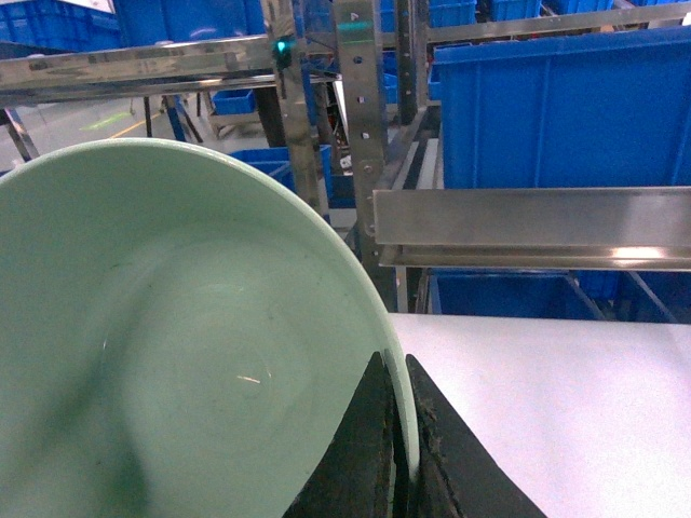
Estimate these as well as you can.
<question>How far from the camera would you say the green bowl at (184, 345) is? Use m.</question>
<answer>~0.130 meters</answer>
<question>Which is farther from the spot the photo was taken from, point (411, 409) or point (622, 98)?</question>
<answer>point (622, 98)</answer>
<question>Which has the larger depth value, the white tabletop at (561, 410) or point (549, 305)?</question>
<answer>point (549, 305)</answer>
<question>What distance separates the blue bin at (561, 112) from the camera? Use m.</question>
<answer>~0.460 meters</answer>
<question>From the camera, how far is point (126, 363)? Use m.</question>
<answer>~0.133 meters</answer>
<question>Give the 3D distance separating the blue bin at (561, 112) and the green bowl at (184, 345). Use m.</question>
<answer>~0.469 meters</answer>
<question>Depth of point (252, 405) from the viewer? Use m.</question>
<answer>~0.126 meters</answer>
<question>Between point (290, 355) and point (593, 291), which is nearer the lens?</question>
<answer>point (290, 355)</answer>
